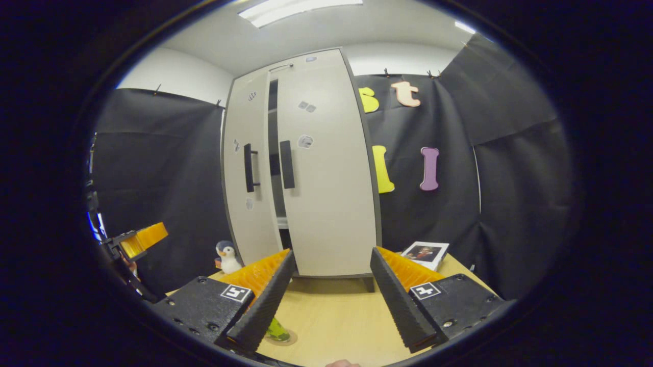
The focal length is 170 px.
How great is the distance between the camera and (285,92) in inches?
17.93

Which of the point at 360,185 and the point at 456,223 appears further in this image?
the point at 456,223

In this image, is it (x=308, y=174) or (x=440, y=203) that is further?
(x=440, y=203)

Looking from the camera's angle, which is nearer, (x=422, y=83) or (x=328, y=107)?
(x=328, y=107)

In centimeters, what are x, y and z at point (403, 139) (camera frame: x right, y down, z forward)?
(43.8, -31.5, 83.9)

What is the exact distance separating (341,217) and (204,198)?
948 mm

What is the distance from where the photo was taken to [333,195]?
1.463 ft

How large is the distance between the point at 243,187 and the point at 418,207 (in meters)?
0.923

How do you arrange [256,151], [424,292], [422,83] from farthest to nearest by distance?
[422,83] → [256,151] → [424,292]

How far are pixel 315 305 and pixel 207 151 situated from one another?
1184 millimetres

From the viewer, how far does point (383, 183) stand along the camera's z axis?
88.1 centimetres

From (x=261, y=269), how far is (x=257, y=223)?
0.366 meters

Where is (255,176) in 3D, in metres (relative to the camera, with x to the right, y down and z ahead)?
(-0.203, -0.036, 0.425)

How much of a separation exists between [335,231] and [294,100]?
477 mm

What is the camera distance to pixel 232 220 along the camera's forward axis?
0.467m

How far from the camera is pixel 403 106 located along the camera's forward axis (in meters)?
0.827

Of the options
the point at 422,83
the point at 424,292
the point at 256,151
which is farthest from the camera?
the point at 422,83

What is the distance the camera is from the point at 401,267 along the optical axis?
4.00 inches

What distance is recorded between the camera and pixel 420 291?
0.205 ft

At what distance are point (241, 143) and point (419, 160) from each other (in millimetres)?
896

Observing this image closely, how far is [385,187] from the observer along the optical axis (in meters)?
0.881

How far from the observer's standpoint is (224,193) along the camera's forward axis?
47.3 cm

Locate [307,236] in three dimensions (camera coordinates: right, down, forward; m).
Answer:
(-0.060, 0.166, 0.462)
